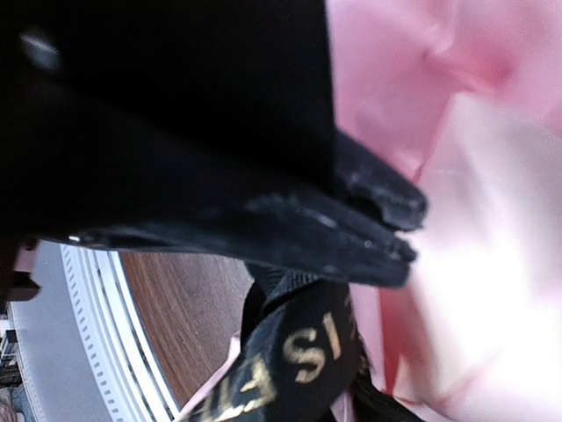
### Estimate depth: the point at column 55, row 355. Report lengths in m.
0.311 meters or so.

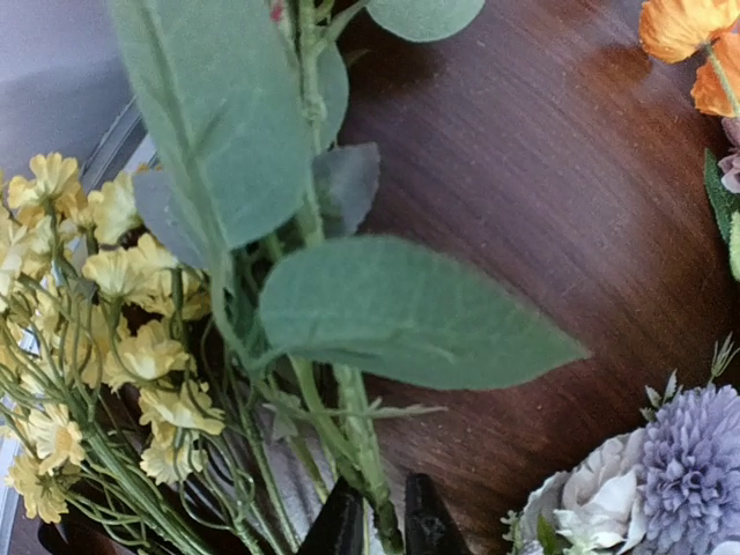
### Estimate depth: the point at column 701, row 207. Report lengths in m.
0.129 meters or so.

